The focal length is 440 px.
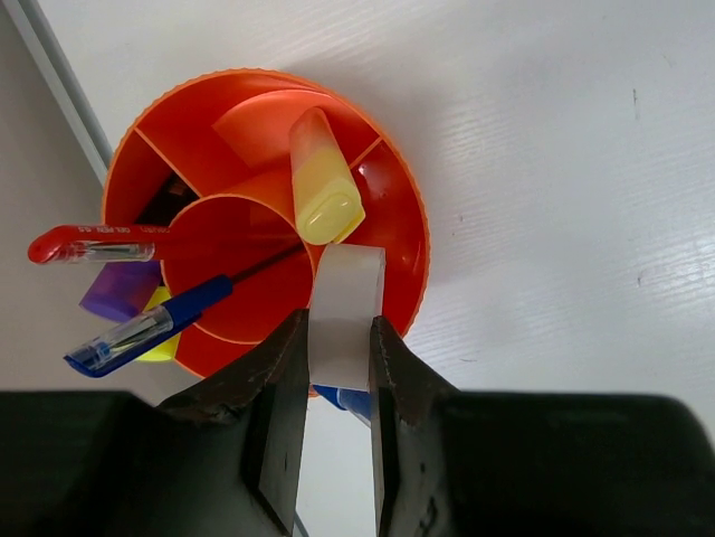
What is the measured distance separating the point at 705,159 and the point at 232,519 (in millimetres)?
293

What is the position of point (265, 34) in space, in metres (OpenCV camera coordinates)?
(-0.053, -0.136, 0.250)

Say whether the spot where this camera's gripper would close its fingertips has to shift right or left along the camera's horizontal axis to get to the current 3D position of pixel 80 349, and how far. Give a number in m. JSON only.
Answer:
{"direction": "left", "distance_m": 0.084}

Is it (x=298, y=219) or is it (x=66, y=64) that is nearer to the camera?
(x=298, y=219)

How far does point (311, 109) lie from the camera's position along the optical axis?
221 mm

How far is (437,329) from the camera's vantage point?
297 mm

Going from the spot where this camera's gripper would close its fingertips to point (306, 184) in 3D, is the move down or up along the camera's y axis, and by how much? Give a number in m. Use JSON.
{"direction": "up", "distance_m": 0.048}

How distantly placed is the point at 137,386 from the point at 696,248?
38.2 centimetres

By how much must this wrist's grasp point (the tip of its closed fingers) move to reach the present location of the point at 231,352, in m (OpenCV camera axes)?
(-0.062, 0.027, 0.088)

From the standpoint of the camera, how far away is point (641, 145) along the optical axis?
243 mm

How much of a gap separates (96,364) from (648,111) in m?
0.29

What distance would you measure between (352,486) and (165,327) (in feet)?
0.83

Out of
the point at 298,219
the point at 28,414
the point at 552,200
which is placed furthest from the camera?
the point at 552,200

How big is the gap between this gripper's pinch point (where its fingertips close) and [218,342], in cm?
11.5

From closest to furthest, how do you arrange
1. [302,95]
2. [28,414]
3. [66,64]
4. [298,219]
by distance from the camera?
[28,414] < [298,219] < [302,95] < [66,64]

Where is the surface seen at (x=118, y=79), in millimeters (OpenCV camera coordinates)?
(-148, -120, 270)

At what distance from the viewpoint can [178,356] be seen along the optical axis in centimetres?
21.6

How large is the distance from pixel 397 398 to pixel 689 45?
261 millimetres

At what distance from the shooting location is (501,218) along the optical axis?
0.27 m

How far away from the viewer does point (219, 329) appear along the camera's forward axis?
0.19m

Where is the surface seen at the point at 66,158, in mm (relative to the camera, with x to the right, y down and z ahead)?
(-213, -84, 318)

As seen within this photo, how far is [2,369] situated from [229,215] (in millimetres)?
248

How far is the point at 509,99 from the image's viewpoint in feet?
0.80

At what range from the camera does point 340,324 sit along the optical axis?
13.7 centimetres

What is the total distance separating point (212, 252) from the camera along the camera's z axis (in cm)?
21.0

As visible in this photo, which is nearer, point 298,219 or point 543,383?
point 298,219

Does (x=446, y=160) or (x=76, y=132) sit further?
(x=76, y=132)
